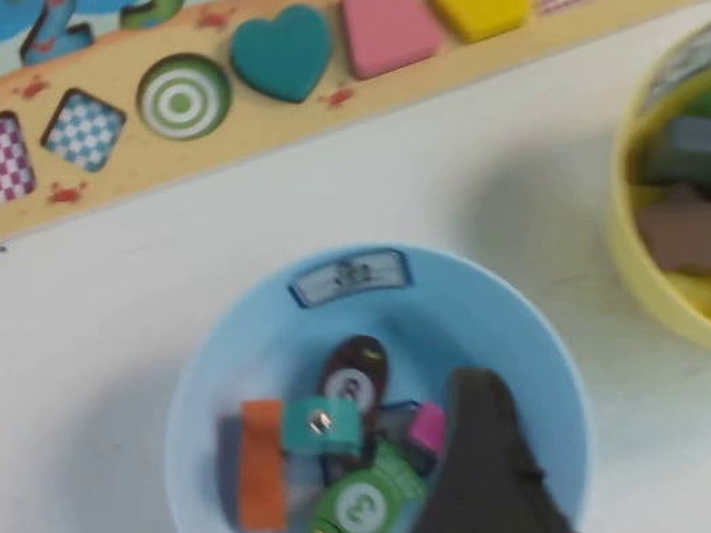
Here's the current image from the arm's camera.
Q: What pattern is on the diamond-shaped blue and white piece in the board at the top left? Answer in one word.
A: Checkered
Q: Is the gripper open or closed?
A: Can't tell from this view
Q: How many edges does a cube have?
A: A cube has 12 edges.
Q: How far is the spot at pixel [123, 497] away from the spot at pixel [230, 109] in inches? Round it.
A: about 6 inches
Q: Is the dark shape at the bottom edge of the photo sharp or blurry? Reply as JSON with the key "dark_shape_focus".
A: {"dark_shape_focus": "blurry"}
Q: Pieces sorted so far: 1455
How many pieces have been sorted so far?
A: So far, 1455 pieces have been sorted.
